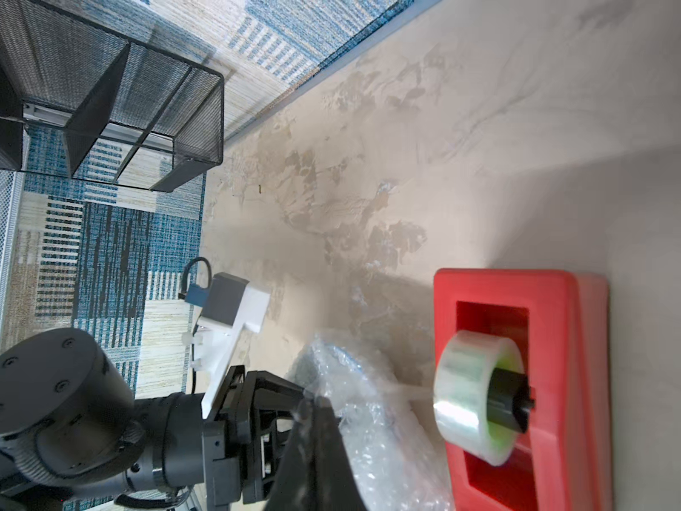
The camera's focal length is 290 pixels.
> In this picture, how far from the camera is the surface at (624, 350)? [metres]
Around 0.157 metres
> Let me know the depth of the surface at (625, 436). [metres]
Around 0.155 metres
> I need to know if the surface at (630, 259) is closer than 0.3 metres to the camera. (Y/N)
Y
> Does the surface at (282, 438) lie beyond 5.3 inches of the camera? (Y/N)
Y
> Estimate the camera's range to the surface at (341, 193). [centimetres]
Around 32.2 centimetres
